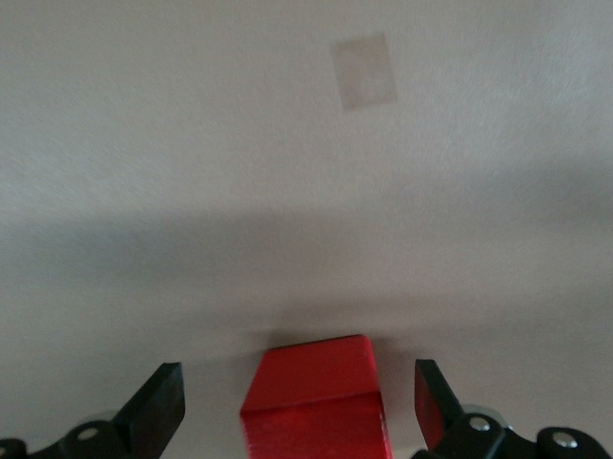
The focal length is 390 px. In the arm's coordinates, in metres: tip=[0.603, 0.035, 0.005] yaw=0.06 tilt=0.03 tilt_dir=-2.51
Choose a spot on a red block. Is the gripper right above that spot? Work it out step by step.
Red block: at (315, 398)
Spot straight below the gripper: (301, 369)
Offset right in the picture ~ 0.008 m
Offset up in the picture ~ 0.006 m (measured parallel to the ground, though from here the point appears below the landing spot)
Picture right, in the arm's axes = (cos(yaw), sin(yaw)) = (cos(0.06), sin(0.06)) = (0.998, 0.060)
Picture up, in the arm's axes = (-sin(yaw), cos(yaw)) = (-0.060, 0.998)
Move = offset right * picture right + offset up * picture up = 0.008 * (0.998, 0.060) + 0.006 * (-0.060, 0.998) = (0.008, 0.006) m
Goal = tip + move = (0.603, 0.035) + (0.008, 0.006) = (0.611, 0.041) m
Length of the move = sqrt(0.008**2 + 0.006**2) = 0.010 m
Lined up (within 0.02 m)? 0.010 < 0.02, so yes
